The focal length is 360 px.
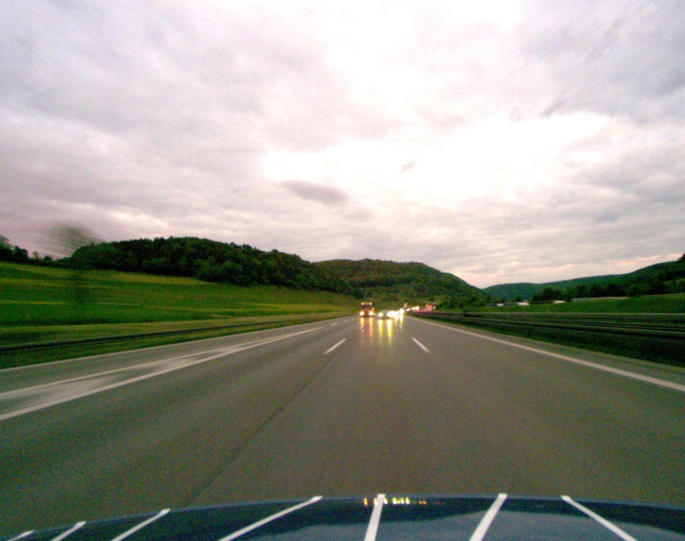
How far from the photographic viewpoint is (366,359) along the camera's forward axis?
11604 millimetres

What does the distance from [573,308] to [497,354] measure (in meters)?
47.2

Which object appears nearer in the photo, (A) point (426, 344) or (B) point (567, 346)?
(B) point (567, 346)

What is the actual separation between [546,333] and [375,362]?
10.1m

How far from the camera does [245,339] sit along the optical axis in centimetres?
2300

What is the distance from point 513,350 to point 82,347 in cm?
1785

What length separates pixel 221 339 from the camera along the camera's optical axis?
23876 millimetres

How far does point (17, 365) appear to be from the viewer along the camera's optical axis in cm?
1437

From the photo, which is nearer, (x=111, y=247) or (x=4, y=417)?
(x=4, y=417)

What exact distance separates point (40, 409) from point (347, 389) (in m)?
5.68

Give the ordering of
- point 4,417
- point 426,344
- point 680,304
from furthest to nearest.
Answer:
point 680,304
point 426,344
point 4,417

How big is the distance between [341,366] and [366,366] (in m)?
0.76

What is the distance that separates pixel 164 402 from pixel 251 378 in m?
2.33

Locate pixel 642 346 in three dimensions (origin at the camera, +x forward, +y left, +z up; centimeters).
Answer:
(834, -782, -195)

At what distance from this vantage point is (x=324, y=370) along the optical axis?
9815mm

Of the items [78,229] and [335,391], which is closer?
[335,391]

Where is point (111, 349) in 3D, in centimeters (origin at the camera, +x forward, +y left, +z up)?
(2072, 1238, -446)

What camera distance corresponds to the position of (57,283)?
3737 cm

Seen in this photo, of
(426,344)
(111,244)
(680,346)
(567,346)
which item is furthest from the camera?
(111,244)

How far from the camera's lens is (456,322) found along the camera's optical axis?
106 ft

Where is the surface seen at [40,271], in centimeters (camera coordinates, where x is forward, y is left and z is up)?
(3523, 2624, -40)

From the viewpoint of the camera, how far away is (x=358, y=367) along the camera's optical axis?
10134 millimetres

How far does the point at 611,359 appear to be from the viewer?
9.27 m
